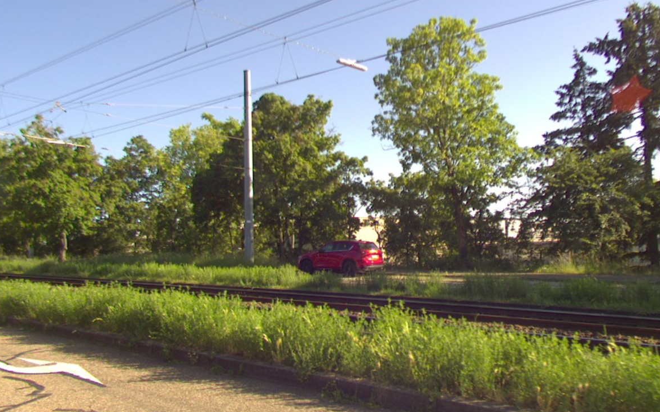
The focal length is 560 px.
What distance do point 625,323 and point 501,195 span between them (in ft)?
69.2

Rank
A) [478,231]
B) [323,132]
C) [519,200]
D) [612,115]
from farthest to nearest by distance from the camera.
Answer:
[323,132] > [612,115] > [478,231] > [519,200]

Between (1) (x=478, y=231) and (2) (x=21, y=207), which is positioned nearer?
(1) (x=478, y=231)

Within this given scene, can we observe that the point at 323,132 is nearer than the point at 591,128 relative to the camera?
No

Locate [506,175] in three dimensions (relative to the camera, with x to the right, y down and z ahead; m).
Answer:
(9.42, -1.56, 29.60)

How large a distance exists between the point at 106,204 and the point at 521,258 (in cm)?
4251

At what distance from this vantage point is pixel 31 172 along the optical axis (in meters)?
44.0

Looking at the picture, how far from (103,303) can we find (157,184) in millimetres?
54007

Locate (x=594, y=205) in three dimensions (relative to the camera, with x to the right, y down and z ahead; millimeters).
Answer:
(12334, -23, 25508)

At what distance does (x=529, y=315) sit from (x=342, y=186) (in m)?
24.0

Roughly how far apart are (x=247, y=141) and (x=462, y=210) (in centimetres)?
1254

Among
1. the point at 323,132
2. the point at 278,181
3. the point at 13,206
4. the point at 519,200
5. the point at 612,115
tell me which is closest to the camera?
the point at 519,200

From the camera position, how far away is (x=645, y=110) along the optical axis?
106 feet

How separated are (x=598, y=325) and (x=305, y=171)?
2928 centimetres

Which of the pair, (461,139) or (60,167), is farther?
(60,167)

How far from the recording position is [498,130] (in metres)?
29.5

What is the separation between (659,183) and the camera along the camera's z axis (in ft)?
93.1

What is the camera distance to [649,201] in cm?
2756

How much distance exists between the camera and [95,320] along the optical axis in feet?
30.5

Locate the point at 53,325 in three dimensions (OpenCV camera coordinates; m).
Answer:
(-4.70, 1.99, 9.83)

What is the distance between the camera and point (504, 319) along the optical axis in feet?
32.5

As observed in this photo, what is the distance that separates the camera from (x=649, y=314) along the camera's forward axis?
10377 millimetres

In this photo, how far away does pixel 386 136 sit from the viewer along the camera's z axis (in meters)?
30.0
